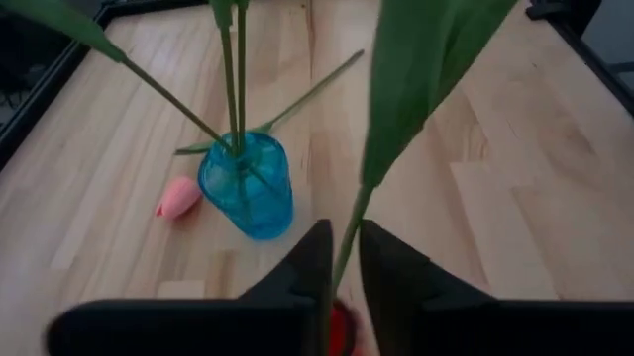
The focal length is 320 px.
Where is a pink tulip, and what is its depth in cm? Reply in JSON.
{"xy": [181, 194], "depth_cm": 31.9}
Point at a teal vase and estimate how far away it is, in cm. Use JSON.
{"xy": [245, 181], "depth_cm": 24.3}
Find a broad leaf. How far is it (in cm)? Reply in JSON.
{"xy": [82, 29], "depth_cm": 17.1}
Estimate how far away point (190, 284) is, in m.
0.28
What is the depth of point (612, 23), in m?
1.78
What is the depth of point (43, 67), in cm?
195.1
